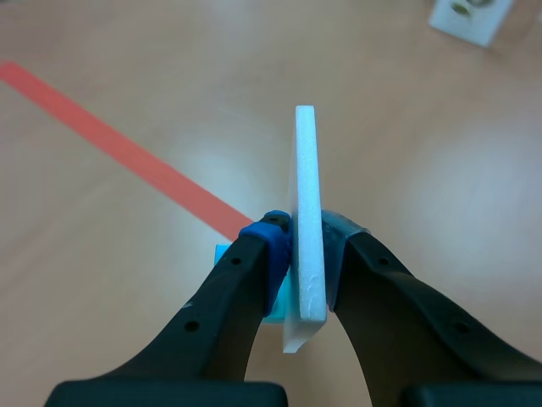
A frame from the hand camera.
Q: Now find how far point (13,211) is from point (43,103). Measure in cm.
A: 10.2
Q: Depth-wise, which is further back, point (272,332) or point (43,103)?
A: point (43,103)
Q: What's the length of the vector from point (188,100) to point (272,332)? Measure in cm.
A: 19.4
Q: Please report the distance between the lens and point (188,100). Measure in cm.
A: 27.2
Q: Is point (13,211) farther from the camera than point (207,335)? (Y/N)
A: Y
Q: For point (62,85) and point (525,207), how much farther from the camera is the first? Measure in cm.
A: 4.7
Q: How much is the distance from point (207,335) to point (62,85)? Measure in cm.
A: 29.6
